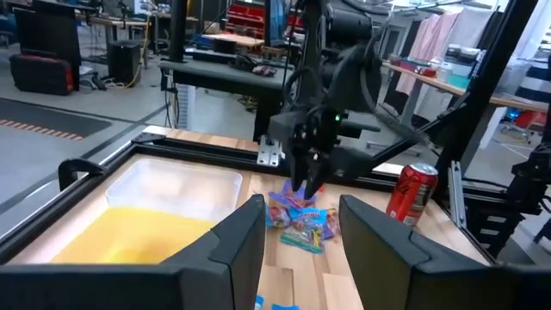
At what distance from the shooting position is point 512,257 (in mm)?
1872

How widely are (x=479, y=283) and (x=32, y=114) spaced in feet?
12.120

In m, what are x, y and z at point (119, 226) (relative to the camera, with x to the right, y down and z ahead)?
(-0.215, 0.093, 0.376)

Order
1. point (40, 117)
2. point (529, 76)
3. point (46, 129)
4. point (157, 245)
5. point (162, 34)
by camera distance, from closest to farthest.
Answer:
1. point (157, 245)
2. point (529, 76)
3. point (46, 129)
4. point (40, 117)
5. point (162, 34)

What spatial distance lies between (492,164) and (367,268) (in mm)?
4127

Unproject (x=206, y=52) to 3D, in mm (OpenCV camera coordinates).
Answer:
(-280, -409, 1086)

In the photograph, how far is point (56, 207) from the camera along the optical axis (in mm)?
416

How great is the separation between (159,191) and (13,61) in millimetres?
3884

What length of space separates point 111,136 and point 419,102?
3587 mm

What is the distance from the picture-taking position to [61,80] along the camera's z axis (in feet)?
10.659

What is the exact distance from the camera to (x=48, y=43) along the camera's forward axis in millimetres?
3318

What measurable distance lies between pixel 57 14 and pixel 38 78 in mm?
815

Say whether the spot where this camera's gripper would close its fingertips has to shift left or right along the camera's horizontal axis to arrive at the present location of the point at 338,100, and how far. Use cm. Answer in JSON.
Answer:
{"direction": "right", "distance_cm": 6.1}

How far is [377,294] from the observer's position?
7.5 cm

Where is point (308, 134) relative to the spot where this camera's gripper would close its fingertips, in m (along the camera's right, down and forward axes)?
(0.031, -0.050, 0.269)

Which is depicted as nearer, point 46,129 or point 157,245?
point 157,245

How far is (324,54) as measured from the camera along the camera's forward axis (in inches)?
14.35

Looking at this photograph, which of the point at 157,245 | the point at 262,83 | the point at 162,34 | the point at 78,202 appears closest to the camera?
the point at 157,245

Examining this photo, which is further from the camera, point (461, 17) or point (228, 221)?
point (461, 17)

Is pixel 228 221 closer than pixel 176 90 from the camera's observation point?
Yes

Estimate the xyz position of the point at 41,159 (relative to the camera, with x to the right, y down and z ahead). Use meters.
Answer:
(-1.774, 0.016, 2.072)

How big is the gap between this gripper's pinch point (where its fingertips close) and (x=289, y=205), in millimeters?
441

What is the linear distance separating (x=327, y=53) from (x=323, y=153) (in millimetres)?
132

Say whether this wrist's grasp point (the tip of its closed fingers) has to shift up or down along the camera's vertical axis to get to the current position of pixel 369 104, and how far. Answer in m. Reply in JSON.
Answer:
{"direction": "up", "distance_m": 0.081}

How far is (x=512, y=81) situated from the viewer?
179.4 cm

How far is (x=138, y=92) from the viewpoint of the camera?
3975 mm

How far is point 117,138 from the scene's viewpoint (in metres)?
2.595
